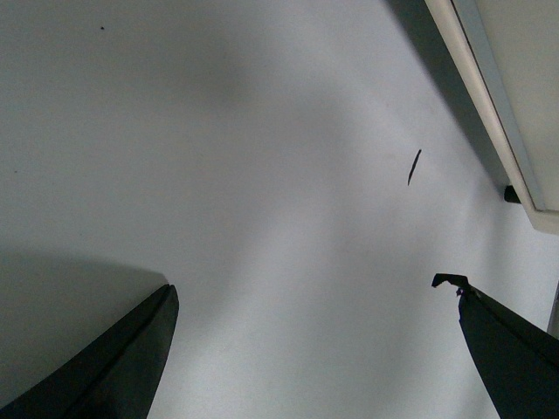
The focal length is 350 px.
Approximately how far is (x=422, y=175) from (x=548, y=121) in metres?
0.064

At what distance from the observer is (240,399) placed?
124mm

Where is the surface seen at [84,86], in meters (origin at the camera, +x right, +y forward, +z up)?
(-0.047, 0.083, 0.031)

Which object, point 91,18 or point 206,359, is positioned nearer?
point 91,18

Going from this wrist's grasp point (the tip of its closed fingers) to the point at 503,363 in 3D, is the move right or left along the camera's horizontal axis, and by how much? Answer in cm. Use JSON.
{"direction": "right", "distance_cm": 4.4}

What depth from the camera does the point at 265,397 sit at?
132 mm

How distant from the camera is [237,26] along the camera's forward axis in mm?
106

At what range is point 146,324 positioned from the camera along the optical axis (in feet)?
0.259

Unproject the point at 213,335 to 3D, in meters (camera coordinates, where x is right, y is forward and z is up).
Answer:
(-0.021, 0.113, -0.039)

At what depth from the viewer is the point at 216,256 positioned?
0.111 meters

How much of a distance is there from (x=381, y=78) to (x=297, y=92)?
0.055 metres

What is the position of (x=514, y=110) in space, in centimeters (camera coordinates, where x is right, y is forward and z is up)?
(11.9, 17.4, 5.3)

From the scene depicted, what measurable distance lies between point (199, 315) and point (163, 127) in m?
0.058

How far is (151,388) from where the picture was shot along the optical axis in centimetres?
8.4

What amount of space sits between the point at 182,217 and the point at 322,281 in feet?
0.238

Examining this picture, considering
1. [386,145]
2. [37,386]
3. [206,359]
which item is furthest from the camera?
[386,145]

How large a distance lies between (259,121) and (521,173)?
0.660 feet

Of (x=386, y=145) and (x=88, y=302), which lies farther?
(x=386, y=145)

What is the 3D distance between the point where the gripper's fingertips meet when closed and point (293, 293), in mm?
37

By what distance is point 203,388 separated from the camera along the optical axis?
113mm

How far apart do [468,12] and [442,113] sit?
0.084 m

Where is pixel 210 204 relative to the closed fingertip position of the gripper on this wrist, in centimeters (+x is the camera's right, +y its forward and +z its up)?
(-3.0, 0.6, 2.4)

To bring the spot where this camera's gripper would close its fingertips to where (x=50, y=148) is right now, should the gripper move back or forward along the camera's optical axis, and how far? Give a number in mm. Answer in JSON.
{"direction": "back", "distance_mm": 22}

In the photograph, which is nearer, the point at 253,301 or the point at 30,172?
the point at 30,172

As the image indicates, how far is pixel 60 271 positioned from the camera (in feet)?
0.274

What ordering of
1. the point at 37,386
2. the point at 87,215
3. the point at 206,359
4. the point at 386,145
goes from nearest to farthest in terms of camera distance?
the point at 37,386
the point at 87,215
the point at 206,359
the point at 386,145

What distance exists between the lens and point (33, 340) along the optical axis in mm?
81
